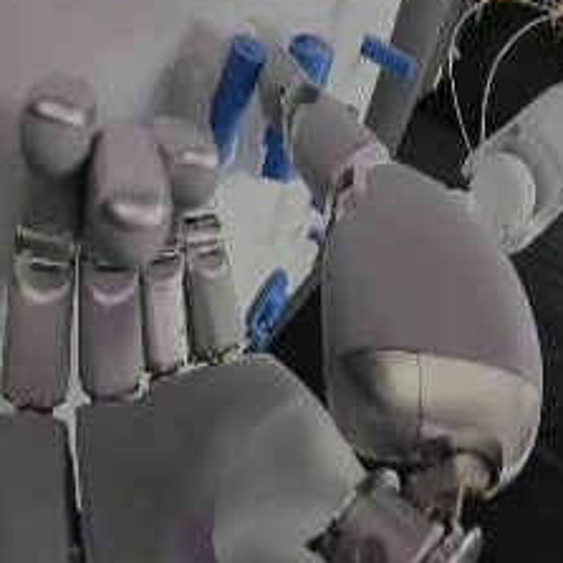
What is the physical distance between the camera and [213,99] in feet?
0.465

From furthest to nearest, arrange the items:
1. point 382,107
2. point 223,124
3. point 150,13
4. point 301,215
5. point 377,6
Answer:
1. point 382,107
2. point 301,215
3. point 377,6
4. point 223,124
5. point 150,13

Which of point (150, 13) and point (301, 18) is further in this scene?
point (301, 18)

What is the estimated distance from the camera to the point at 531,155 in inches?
13.76

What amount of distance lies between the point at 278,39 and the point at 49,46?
120 mm

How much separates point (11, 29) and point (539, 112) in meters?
0.503

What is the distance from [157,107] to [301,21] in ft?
0.327

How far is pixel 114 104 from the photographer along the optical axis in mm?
105

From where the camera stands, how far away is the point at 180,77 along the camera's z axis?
0.122 meters

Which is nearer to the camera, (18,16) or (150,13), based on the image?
(18,16)

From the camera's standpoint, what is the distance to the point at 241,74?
127 mm

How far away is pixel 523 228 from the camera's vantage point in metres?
0.357

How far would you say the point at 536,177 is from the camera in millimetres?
349

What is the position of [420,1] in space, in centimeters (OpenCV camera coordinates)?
(19.1, -27.7, 35.4)

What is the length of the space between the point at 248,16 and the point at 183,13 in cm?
4.0

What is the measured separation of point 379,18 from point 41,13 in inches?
11.28

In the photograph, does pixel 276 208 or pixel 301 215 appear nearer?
pixel 276 208

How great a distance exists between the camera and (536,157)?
0.344m

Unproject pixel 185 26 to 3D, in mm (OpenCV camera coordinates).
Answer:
(-37, -77, 110)

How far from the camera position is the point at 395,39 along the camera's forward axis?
330 mm

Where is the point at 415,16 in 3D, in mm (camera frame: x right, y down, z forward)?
(183, -263, 363)

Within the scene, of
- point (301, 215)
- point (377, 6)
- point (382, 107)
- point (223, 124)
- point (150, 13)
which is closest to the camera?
point (150, 13)

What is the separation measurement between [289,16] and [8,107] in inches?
5.56
